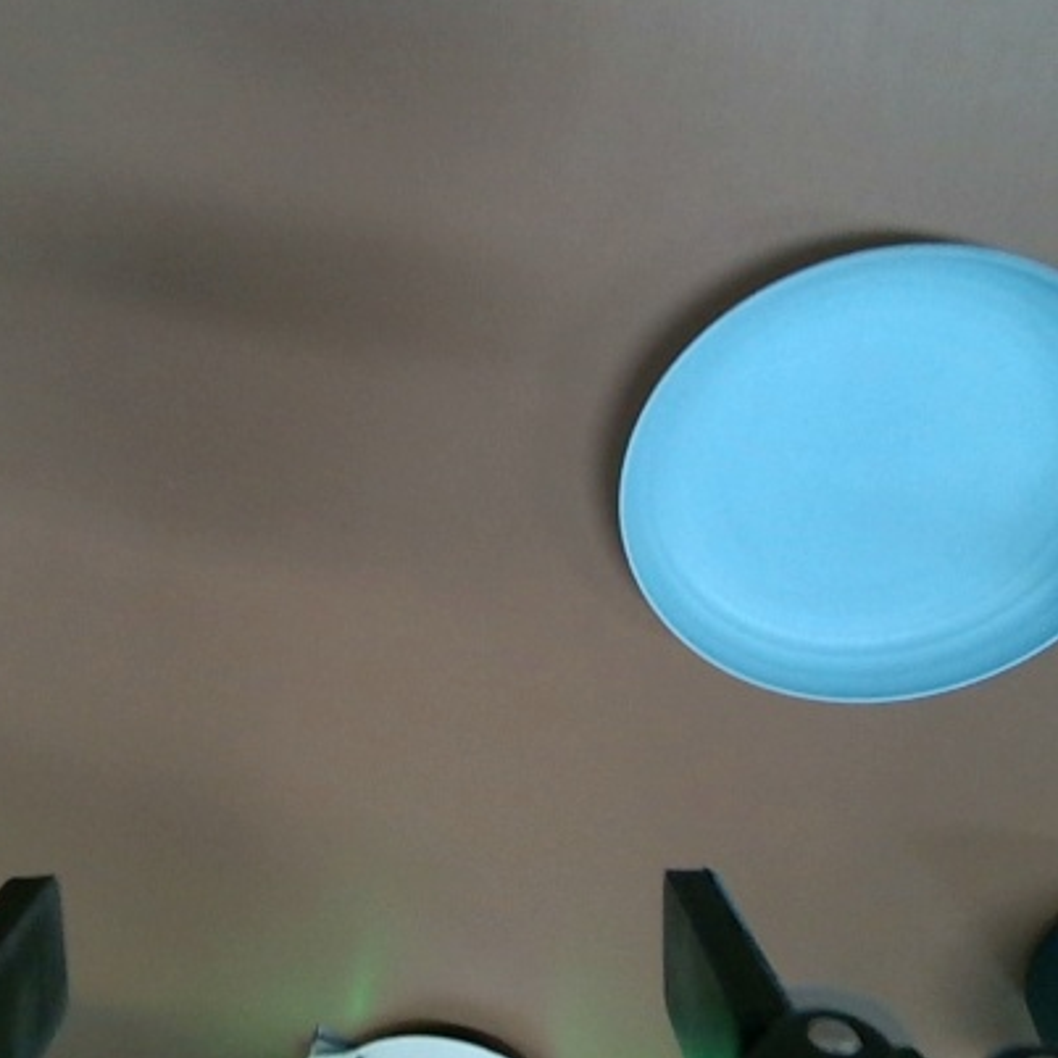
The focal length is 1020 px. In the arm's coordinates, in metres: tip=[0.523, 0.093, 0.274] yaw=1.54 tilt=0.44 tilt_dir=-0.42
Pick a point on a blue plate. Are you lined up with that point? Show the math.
Blue plate: at (898, 469)
Spot straight below the gripper: (520, 321)
Gap right in the picture ≈ 0.154 m
Gap up in the picture ≈ -0.055 m
Picture right, in the arm's axes = (cos(yaw), sin(yaw)) = (cos(1.54), sin(1.54)) = (0.031, 1.000)
Picture up, in the arm's axes = (-sin(yaw), cos(yaw)) = (-1.000, 0.031)
Move = gap right * picture right + gap up * picture up = 0.154 * (0.031, 1.000) + (-0.055) * (-1.000, 0.031) = (0.060, 0.152) m
New position = tip + move = (0.523, 0.093) + (0.060, 0.152) = (0.583, 0.245) m
Distance to move = sqrt(0.060^2 + 0.152^2) = 0.163 m
Lined up (within 0.02 m)? 0.163 >= 0.02, so no
